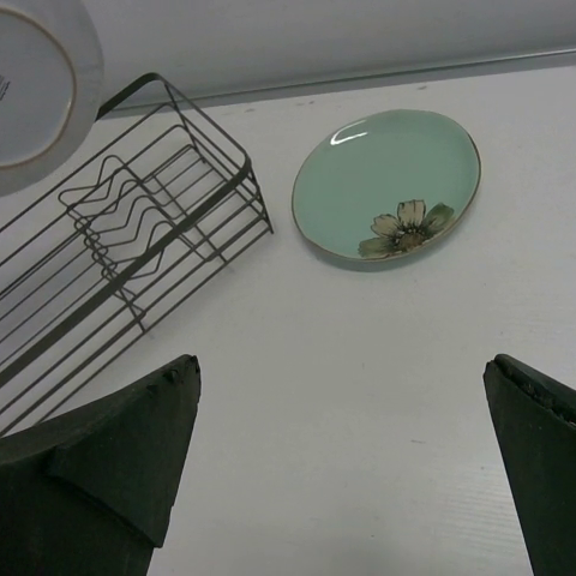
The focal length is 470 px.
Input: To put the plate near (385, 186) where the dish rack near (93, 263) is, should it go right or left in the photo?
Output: left
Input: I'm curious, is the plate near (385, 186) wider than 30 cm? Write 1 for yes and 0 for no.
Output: 0
